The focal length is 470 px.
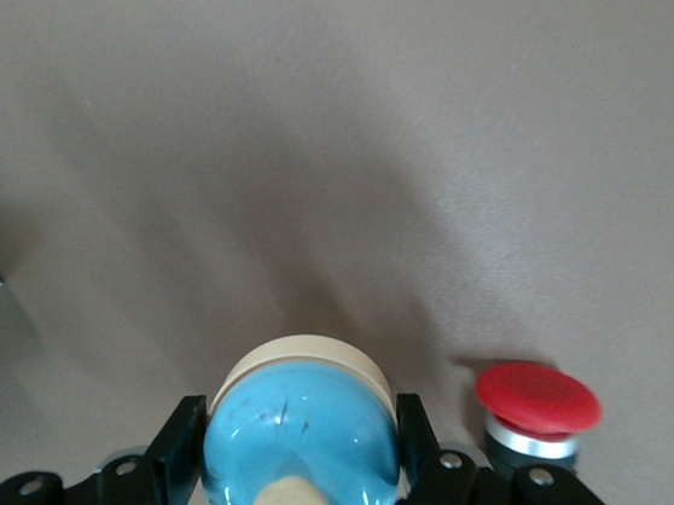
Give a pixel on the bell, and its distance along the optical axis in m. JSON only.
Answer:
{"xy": [302, 400], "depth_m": 0.128}

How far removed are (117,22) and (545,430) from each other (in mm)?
196

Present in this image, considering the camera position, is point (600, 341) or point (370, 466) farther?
point (600, 341)

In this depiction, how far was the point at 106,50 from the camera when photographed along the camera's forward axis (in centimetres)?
16.4

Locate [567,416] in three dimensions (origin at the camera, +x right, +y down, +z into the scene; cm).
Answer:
(6.8, 4.8, 13.9)

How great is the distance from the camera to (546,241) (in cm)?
16.4

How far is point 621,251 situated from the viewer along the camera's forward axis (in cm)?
16.3

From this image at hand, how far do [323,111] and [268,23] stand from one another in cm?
3.6

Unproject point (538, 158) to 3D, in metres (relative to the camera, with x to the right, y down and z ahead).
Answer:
(0.069, -0.032, 0.161)

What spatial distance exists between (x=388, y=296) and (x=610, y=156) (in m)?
0.090

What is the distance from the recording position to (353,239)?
0.552 ft

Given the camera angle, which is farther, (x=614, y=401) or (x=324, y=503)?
(x=614, y=401)

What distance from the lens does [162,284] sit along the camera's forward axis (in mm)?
175

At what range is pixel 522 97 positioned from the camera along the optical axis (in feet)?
0.520

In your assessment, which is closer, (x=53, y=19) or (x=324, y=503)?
(x=324, y=503)

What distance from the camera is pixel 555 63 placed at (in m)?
0.156

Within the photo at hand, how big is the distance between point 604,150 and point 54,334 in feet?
0.699

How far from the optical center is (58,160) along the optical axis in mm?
171
